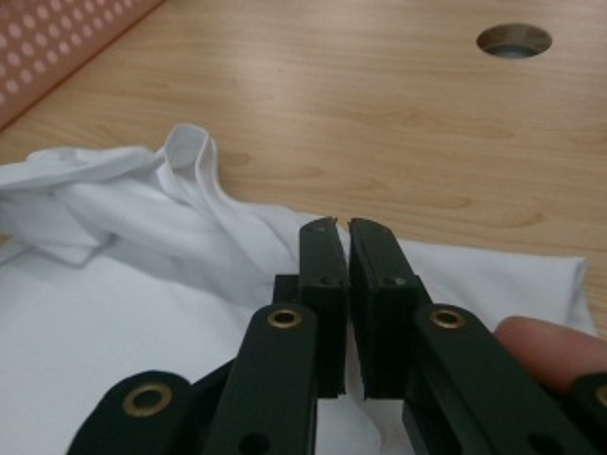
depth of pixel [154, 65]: 36.6 centimetres
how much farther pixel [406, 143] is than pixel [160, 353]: 5.9 centimetres
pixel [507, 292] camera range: 17.5 centimetres
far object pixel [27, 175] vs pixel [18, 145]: Pixel [18, 145]
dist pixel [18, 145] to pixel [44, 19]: 11.3 centimetres
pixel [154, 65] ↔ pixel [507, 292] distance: 33.8 centimetres
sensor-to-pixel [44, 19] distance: 34.6 centimetres
